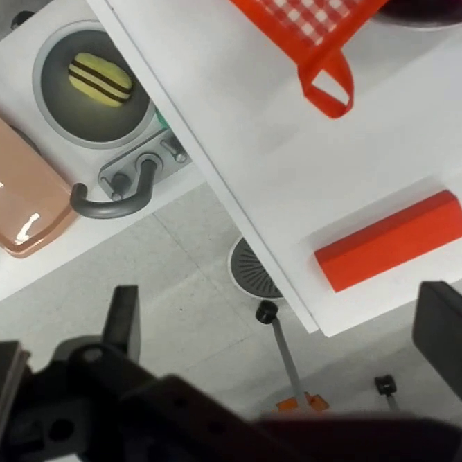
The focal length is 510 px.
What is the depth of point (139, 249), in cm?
129.1
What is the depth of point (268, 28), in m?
0.216
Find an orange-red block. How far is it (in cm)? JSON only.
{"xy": [427, 224], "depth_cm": 31.1}
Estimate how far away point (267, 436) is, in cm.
8.0
